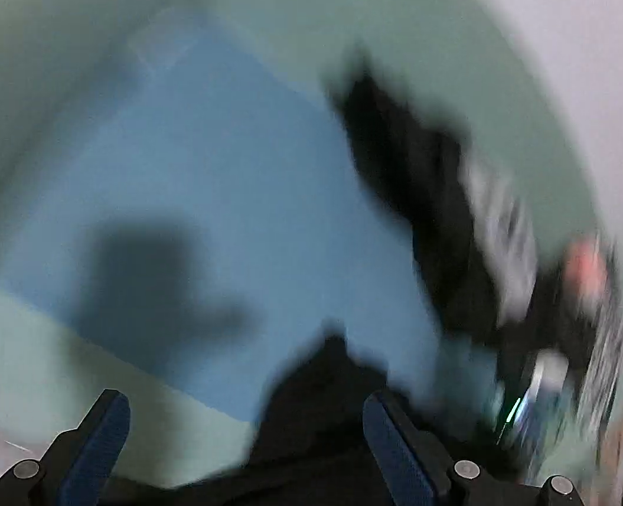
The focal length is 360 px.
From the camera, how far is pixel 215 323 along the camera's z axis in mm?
363

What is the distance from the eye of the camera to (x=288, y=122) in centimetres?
56.6

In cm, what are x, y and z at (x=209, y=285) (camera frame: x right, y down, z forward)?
(-10.8, 3.4, 37.6)

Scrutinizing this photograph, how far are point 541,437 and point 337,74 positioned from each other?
2.657 ft

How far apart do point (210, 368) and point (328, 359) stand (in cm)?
15.3

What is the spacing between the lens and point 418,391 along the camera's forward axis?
0.523 meters

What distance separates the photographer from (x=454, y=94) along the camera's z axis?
596mm

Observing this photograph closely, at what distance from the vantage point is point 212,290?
375mm

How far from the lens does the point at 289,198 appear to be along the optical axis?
1.634 ft

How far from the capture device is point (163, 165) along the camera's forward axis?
39.2cm

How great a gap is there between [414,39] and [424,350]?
51.6 cm

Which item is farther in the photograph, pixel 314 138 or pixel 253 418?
pixel 314 138

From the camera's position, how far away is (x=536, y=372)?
0.666 metres

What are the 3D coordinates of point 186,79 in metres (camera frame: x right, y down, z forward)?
(-0.169, -0.257, 0.463)

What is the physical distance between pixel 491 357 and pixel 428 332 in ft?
0.837

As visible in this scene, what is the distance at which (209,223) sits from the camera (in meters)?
0.405

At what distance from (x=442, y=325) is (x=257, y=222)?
392 mm

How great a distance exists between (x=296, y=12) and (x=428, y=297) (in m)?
0.531

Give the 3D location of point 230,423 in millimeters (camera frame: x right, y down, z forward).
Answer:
(-77, 169, 326)
